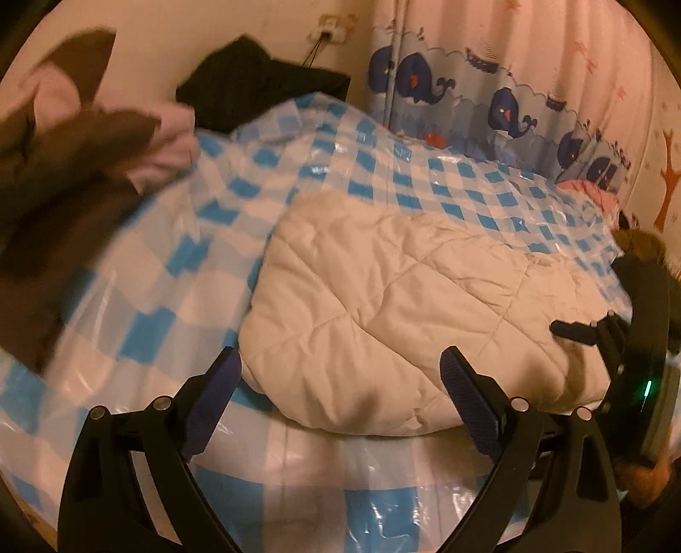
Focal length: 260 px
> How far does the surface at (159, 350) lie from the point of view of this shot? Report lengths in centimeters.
approximately 16.5 centimeters
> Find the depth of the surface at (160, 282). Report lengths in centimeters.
approximately 21.6 centimeters
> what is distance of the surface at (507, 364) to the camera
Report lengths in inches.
approximately 7.0 inches
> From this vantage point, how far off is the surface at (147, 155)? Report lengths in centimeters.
approximately 19.2 centimeters
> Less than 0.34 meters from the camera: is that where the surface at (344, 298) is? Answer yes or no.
yes
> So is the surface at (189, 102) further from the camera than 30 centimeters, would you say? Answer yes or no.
yes
